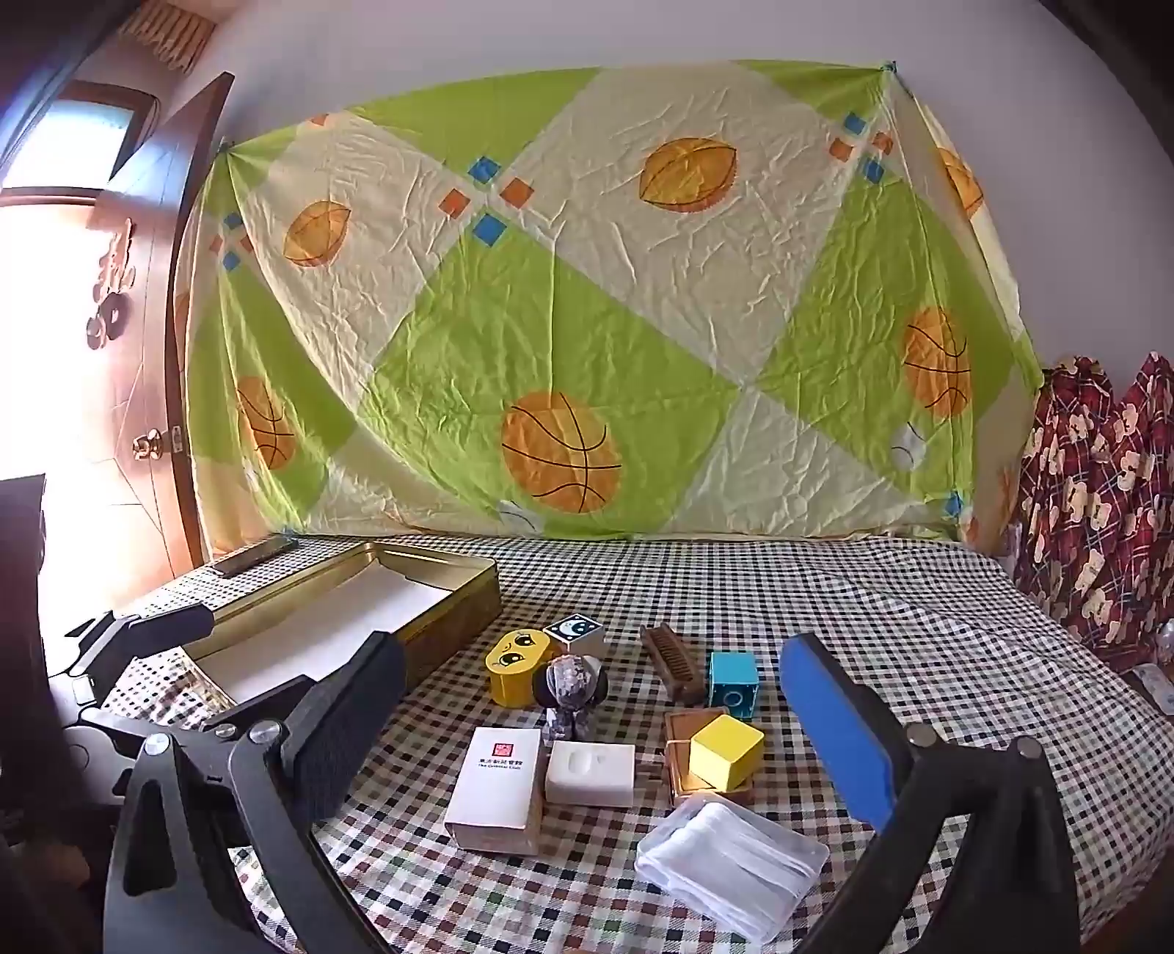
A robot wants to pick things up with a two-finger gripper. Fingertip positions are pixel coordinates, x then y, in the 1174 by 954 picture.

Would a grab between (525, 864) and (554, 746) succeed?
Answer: Yes

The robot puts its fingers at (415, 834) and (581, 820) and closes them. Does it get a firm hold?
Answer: Yes

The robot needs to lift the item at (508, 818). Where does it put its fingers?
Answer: [[531, 864], [548, 745]]

